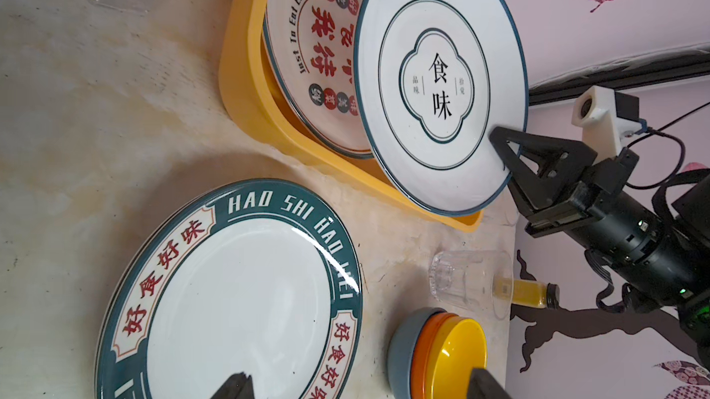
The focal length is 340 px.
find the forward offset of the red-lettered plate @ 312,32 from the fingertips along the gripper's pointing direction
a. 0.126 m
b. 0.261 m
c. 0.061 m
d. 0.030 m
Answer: b. 0.261 m
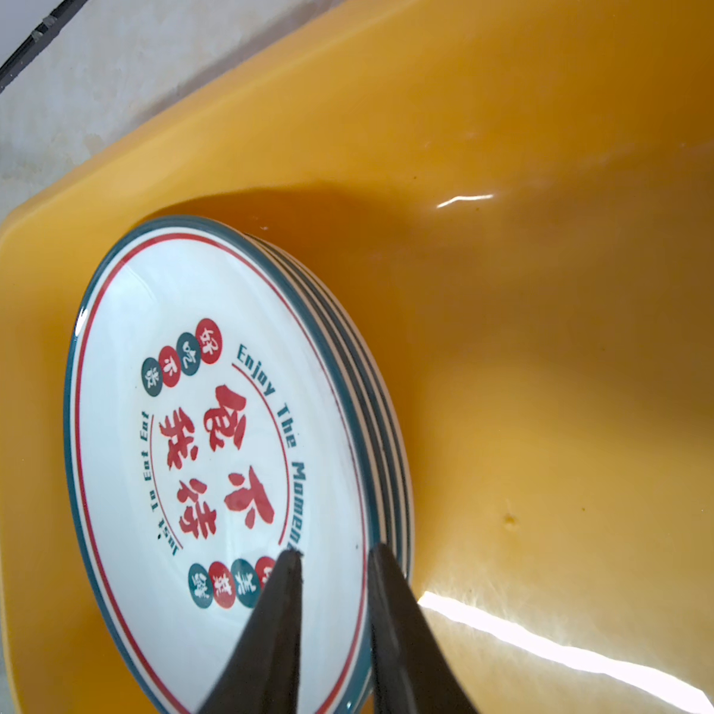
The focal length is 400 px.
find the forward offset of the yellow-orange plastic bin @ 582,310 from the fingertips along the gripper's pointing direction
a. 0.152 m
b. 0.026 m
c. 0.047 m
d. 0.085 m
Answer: c. 0.047 m
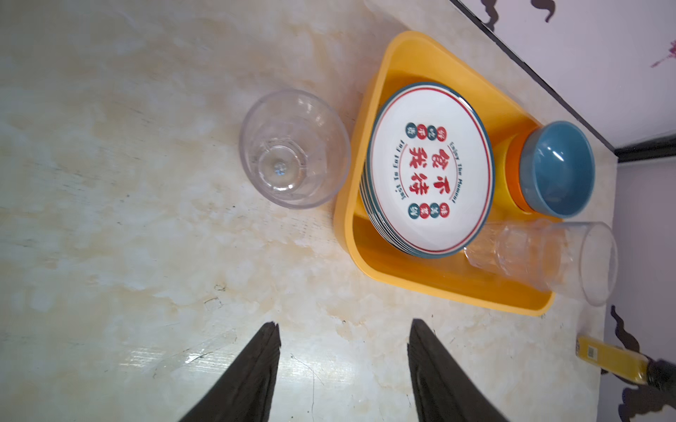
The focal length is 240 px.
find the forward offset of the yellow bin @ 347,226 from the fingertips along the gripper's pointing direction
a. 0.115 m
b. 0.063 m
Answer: a. 0.115 m
